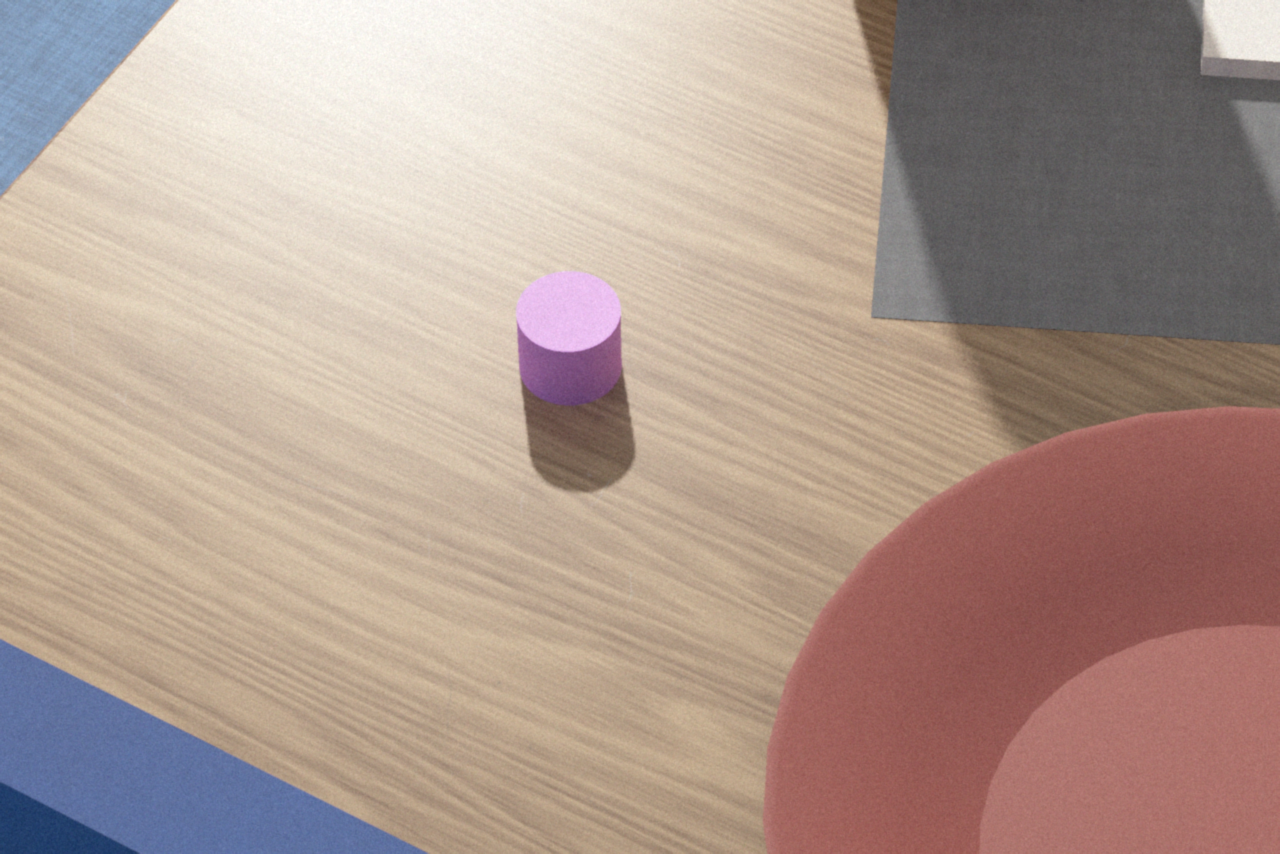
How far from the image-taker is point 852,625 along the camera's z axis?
3.212ft

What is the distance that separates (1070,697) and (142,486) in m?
0.22

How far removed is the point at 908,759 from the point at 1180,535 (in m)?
0.09

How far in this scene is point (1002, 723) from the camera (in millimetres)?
982

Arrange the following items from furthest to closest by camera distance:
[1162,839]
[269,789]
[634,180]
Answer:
1. [634,180]
2. [1162,839]
3. [269,789]

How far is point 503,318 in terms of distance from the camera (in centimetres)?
106.3

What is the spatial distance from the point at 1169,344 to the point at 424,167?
189 millimetres

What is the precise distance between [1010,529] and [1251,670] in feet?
0.20

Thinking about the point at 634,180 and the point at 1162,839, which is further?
the point at 634,180

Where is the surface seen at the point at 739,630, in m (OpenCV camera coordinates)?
(0.023, 0.046, 1.005)

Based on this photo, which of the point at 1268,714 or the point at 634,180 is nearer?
the point at 1268,714

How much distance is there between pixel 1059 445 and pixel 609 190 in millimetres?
146

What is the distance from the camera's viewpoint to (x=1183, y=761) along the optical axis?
977 mm

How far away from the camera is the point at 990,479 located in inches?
39.42

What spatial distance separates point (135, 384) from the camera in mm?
1052

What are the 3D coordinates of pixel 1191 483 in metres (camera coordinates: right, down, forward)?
(0.126, 0.013, 1.008)

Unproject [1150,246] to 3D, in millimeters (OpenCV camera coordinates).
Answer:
(124, -44, 1075)

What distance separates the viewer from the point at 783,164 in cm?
109.3

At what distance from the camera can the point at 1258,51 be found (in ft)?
3.63

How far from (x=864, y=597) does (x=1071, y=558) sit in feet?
0.17

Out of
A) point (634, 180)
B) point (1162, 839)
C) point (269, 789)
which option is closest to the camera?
point (269, 789)

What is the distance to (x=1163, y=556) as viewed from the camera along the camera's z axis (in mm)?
1004

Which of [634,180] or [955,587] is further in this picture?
[634,180]
